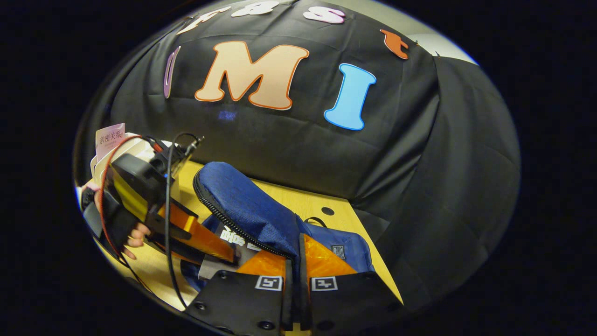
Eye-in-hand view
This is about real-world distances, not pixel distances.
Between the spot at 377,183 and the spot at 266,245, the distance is 24 inches.
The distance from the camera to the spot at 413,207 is 23 inches.
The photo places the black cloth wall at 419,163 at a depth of 22 inches.
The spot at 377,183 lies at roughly 23 inches from the camera.
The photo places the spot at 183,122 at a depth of 17 inches.
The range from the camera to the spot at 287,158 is 21 inches.
